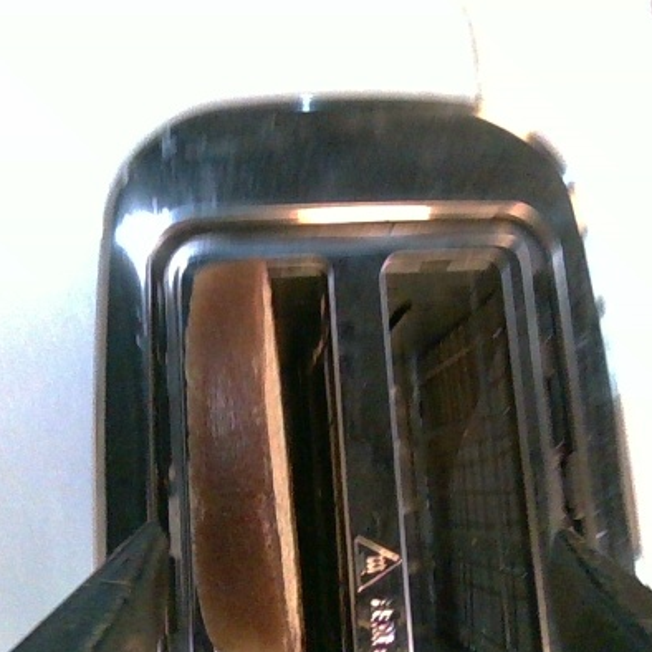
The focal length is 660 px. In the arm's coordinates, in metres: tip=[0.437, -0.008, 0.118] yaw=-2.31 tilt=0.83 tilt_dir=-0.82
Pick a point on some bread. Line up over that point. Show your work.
Bread: pixel (240, 487)
Going straight down, the gripper lands at: (315, 566)
Error right in the picture ≈ -0.018 m
Error up in the picture ≈ 0.016 m
Picture right, in the arm's axes = (cos(yaw), sin(yaw)) = (cos(-2.31), sin(-2.31)) = (-0.674, -0.739)
Picture up, in the arm's axes = (-sin(yaw), cos(yaw)) = (0.739, -0.674)
Move = error right · picture right + error up · picture up = -0.018 · (-0.674, -0.739) + 0.016 · (0.739, -0.674) = (0.024, 0.003) m
New position = tip + move = (0.437, -0.008) + (0.024, 0.003) = (0.461, -0.005) m
Distance to move = √(0.024² + 0.003²) = 0.024 m
Already lined up (within 0.02 m)? 0.024 ≥ 0.02, so no
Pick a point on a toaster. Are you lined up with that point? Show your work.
Toaster: pixel (361, 229)
Going straight down, the gripper lands at: (315, 566)
Error right in the picture ≈ 0.015 m
Error up in the picture ≈ 0.099 m
Picture right, in the arm's axes = (cos(yaw), sin(yaw)) = (cos(-2.31), sin(-2.31)) = (-0.674, -0.739)
Picture up, in the arm's axes = (-sin(yaw), cos(yaw)) = (0.739, -0.674)
Move = error right · picture right + error up · picture up = 0.015 · (-0.674, -0.739) + 0.099 · (0.739, -0.674) = (0.063, -0.078) m
New position = tip + move = (0.437, -0.008) + (0.063, -0.078) = (0.500, -0.086) m
Distance to move = √(0.063² + (-0.078)²) = 0.100 m
Lined up (within 0.02 m)? 0.100 ≥ 0.02, so no
